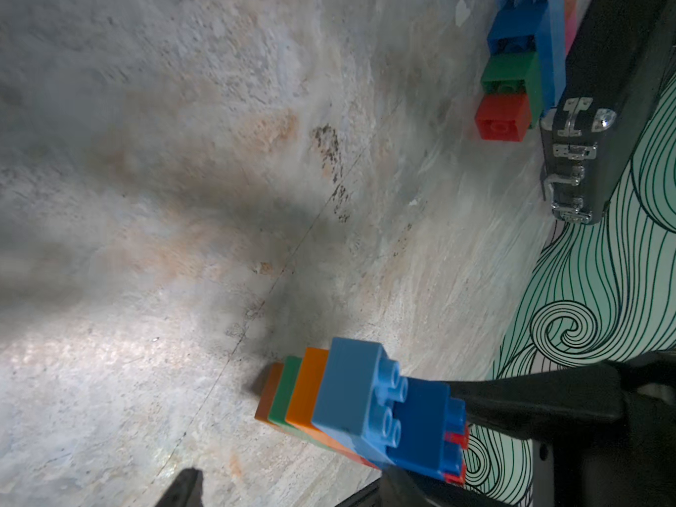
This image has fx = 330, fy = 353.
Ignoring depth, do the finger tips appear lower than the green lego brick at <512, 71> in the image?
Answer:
Yes.
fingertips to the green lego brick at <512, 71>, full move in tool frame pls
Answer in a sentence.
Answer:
From the current fingertip position, the green lego brick at <512, 71> is reached by moving 0.163 m to the right, 0.113 m up and 0.223 m forward.
